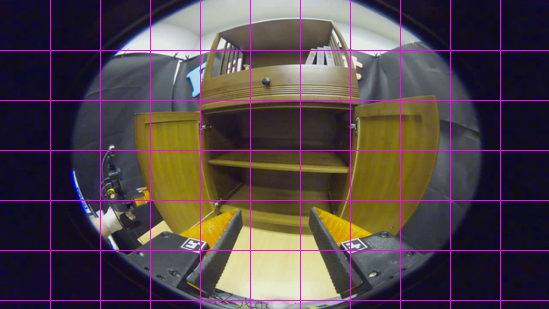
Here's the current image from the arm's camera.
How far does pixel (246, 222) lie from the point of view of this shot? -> 63.2 centimeters
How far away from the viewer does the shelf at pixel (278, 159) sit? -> 52.8 centimeters
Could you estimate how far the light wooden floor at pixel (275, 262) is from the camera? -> 38.3 centimeters
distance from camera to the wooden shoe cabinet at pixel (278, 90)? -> 37.0 centimeters
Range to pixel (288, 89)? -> 36.3 centimeters
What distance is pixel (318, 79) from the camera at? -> 33.7 centimeters
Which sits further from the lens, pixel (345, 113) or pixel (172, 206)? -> Pixel (345, 113)
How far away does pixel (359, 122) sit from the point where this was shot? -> 31.8 centimeters
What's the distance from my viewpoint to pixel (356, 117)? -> 33.2 centimeters
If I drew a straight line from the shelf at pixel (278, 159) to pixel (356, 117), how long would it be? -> 32.7 centimeters
